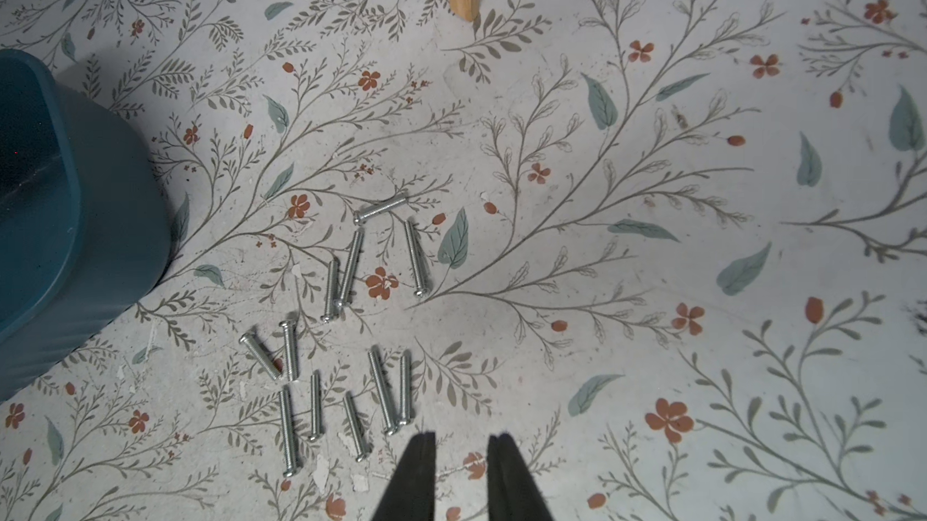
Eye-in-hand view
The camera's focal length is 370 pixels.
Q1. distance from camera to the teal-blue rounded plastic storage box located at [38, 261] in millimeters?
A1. 277 millimeters

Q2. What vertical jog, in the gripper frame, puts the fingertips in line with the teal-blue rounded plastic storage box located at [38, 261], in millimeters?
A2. Down 48 millimeters

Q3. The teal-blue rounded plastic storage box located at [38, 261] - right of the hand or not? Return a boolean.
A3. False

